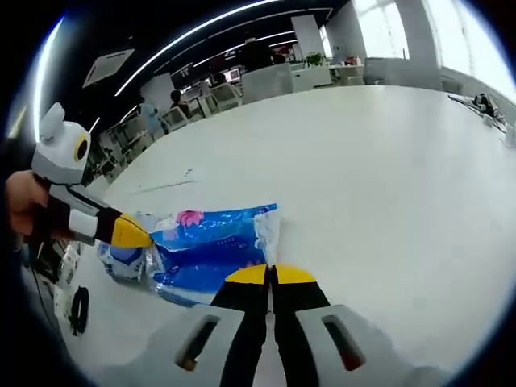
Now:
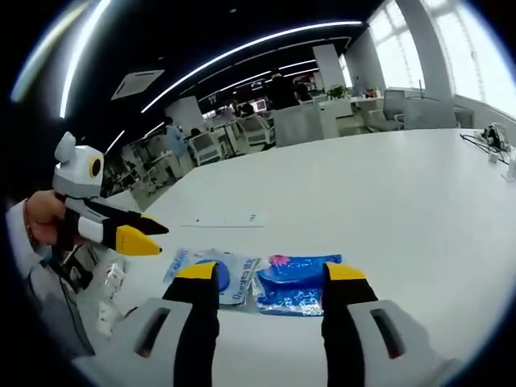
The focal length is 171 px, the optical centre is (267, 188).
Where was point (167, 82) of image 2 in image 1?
[139, 61]
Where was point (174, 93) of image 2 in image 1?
[147, 72]
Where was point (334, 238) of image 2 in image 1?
[276, 185]
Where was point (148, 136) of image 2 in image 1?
[125, 120]
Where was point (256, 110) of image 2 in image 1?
[229, 79]
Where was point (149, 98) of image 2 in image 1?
[122, 80]
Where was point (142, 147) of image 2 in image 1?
[119, 132]
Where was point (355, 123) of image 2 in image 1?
hidden
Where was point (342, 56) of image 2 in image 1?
[322, 27]
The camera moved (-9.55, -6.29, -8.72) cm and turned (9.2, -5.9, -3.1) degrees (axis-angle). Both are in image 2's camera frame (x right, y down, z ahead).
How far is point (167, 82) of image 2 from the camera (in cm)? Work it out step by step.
In image 1: (139, 61)
Lens distortion: too large to triangulate
Estimated depth ≈ 324.4 cm
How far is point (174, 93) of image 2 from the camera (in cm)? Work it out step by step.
In image 1: (147, 72)
Lens distortion: too large to triangulate
Estimated depth ≈ 445.5 cm
